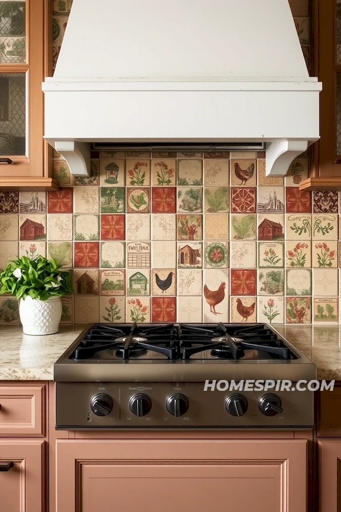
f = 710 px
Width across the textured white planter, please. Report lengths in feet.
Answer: 0.5
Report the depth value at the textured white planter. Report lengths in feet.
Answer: 8.7
